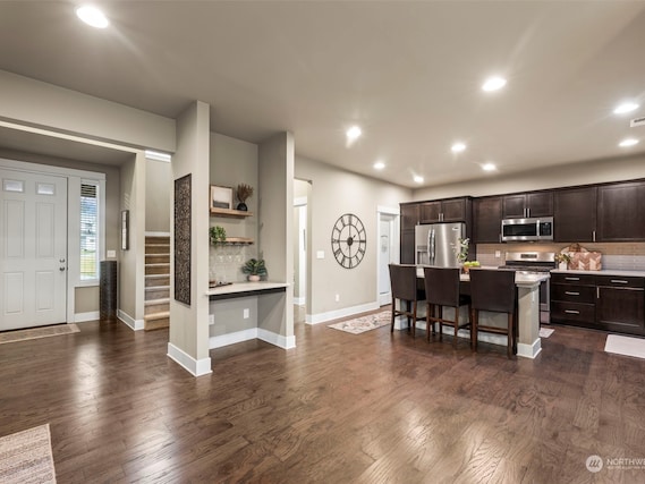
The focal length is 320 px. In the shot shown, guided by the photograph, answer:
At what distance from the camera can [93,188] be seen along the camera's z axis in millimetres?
5248

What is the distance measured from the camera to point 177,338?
3.50m

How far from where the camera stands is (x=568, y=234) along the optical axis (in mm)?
5633

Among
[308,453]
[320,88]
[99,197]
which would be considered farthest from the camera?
[99,197]

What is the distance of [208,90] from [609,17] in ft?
9.73

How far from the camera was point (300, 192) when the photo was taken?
21.4 feet

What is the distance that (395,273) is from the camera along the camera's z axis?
477 centimetres

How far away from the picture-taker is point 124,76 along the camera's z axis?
262 cm

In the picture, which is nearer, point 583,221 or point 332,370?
point 332,370

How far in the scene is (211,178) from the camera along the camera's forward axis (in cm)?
396

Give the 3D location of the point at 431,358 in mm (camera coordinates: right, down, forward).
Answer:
(1226, 1324, 3718)

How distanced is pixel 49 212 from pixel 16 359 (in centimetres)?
239

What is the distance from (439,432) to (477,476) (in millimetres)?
430

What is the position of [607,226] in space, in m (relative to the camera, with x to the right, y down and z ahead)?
(4.49, -0.25, 5.32)

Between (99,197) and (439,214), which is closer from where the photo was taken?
(99,197)

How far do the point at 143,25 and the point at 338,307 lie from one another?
15.5ft

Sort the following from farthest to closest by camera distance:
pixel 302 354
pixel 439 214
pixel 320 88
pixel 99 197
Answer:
pixel 439 214, pixel 99 197, pixel 302 354, pixel 320 88

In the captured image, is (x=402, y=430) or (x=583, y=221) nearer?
(x=402, y=430)

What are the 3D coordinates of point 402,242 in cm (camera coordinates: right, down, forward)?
(181, 0, 740)

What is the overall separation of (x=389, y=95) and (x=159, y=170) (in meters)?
4.38

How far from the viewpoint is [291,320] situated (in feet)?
13.3

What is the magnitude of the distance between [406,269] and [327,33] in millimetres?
3219

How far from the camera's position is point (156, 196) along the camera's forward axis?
5.58 m
